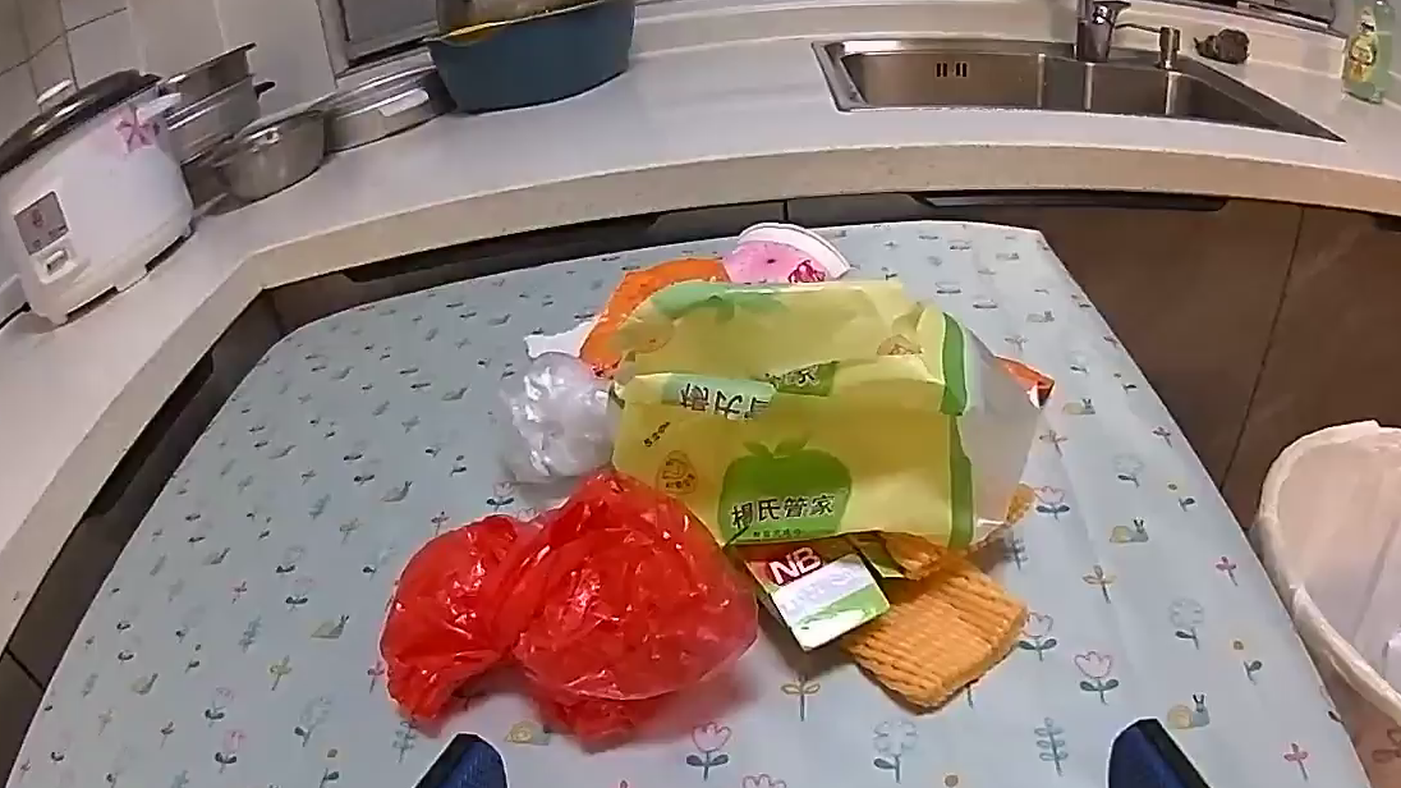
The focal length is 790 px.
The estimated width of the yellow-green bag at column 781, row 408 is 9.2 centimetres.
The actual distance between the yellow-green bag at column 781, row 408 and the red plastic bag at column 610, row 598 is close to 8.7 centimetres.
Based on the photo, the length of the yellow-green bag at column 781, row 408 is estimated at 15.3 centimetres.
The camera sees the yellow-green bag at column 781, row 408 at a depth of 27.1 centimetres.
